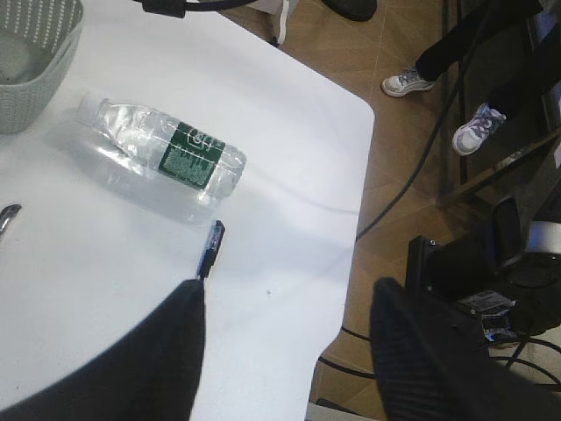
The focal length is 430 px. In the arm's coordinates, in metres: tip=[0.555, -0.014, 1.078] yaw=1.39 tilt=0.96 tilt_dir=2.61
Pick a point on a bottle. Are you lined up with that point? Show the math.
Bottle: at (160, 142)
Spot straight below the gripper: (119, 395)
Offset right in the picture ≈ -0.008 m, after correcting for the viewing angle (in raw pixels, the point is right of the landing spot)
Offset up in the picture ≈ 0.236 m
Picture right, in the arm's axes = (cos(yaw), sin(yaw)) = (cos(1.39), sin(1.39)) = (0.180, 0.984)
Picture up, in the arm's axes = (-sin(yaw), cos(yaw)) = (-0.984, 0.180)
Move = offset right × picture right + offset up × picture up = -0.008 × (0.180, 0.984) + 0.236 × (-0.984, 0.180) = (-0.234, 0.035) m
New position = tip + move = (0.555, -0.014) + (-0.234, 0.035) = (0.321, 0.021) m
Length of the move = √((-0.234)² + 0.035²) = 0.237 m
Lined up (within 0.02 m)? 0.237 ≥ 0.02, so no
